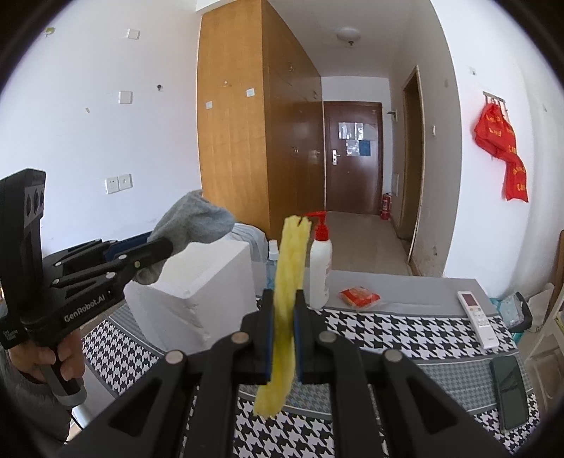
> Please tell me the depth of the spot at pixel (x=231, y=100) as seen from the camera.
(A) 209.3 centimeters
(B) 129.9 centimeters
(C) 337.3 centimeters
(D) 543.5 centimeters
B
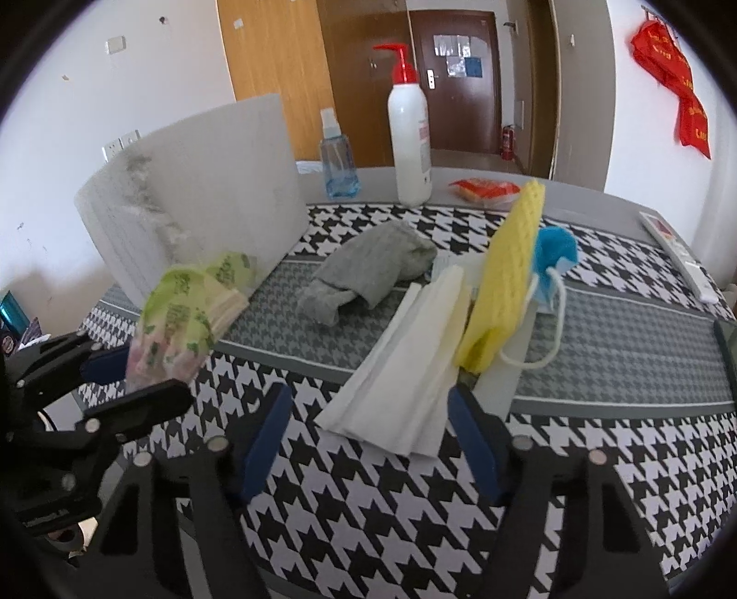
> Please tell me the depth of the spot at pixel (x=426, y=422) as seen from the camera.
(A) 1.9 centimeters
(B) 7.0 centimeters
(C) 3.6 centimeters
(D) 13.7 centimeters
D
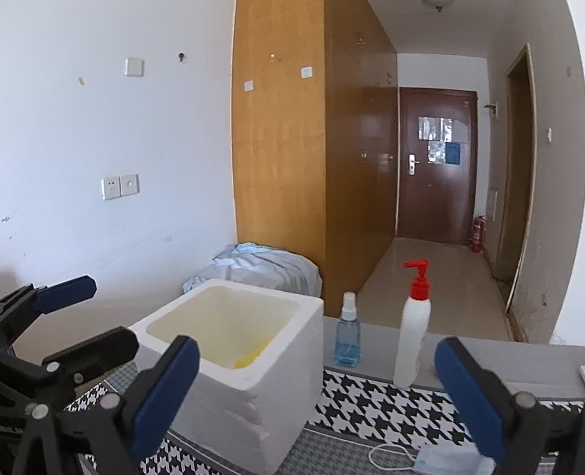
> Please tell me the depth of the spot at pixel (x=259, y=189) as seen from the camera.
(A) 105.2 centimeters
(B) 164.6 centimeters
B
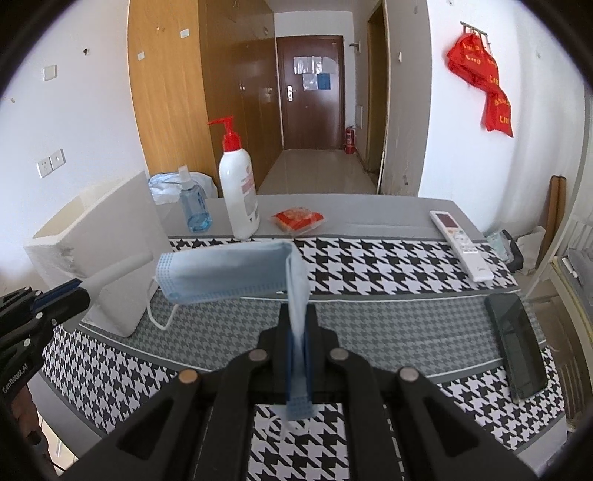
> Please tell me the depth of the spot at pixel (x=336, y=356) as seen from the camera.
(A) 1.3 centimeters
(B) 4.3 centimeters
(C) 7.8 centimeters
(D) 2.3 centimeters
C
